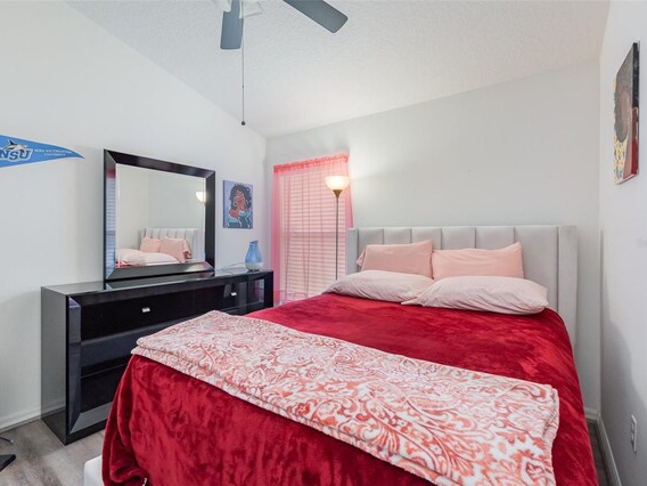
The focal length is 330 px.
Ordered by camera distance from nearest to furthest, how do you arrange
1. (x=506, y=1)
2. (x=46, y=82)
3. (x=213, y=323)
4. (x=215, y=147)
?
(x=213, y=323) < (x=506, y=1) < (x=46, y=82) < (x=215, y=147)

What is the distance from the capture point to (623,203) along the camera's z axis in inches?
61.3

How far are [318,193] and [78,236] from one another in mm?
2132

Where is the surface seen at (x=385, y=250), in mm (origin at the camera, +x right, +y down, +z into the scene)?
(512, 60, 2747)

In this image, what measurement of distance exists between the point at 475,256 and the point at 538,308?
2.18 ft

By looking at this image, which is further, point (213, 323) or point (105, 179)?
point (105, 179)

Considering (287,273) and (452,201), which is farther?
(287,273)

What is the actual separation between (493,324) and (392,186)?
170 centimetres

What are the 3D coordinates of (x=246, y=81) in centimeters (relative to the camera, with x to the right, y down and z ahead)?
(-69, -143, 290)

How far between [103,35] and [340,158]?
2.17 meters

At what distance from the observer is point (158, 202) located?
283 cm

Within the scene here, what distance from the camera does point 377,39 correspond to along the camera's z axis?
221 centimetres

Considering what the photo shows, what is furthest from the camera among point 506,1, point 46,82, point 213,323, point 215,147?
point 215,147

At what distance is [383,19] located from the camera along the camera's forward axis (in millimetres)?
2051

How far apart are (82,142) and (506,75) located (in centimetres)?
316

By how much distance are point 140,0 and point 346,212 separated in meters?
2.27

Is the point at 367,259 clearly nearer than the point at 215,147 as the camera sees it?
Yes

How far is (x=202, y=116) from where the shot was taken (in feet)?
10.6

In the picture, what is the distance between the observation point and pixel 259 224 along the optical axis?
12.8ft

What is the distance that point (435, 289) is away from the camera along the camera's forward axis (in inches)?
81.8

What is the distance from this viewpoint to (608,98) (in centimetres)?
193

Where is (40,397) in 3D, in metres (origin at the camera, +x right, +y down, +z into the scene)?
(-1.90, 1.03, 2.14)

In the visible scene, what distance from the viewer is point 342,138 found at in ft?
11.0
